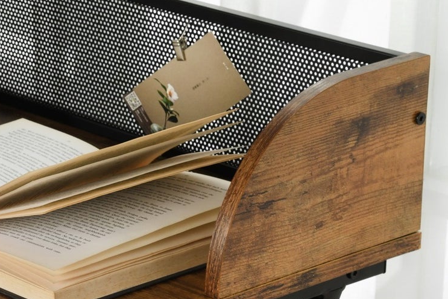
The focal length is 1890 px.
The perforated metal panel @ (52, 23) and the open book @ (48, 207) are 0.33 m apart.
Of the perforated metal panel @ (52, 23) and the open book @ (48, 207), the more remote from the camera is the perforated metal panel.
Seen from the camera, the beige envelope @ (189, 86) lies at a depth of 1.38 m.
